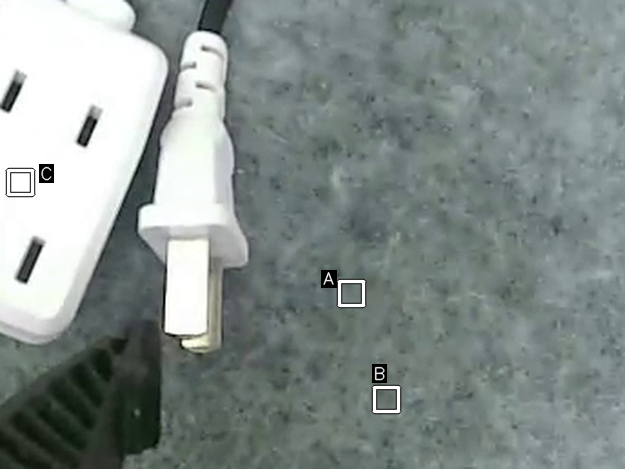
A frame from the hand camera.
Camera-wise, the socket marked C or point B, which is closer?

socket marked C

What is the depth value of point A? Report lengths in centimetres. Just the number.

14.8

